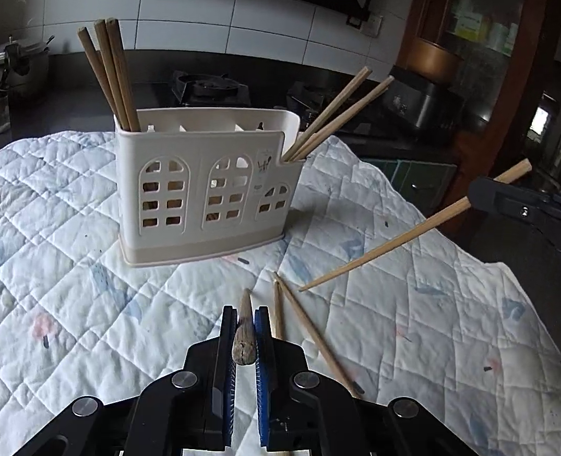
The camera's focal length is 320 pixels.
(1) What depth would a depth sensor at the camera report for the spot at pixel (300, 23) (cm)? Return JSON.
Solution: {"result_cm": 106.9}
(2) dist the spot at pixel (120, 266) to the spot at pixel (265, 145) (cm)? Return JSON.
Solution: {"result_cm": 18.6}
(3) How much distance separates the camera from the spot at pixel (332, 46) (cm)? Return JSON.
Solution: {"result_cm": 119.0}
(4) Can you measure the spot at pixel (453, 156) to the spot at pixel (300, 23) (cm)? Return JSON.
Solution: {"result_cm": 79.1}
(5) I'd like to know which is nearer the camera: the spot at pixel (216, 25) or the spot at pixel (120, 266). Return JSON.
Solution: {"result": "spot at pixel (120, 266)"}
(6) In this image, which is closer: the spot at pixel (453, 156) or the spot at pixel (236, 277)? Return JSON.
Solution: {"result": "spot at pixel (236, 277)"}
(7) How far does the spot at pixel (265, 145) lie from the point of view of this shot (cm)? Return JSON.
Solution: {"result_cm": 28.8}
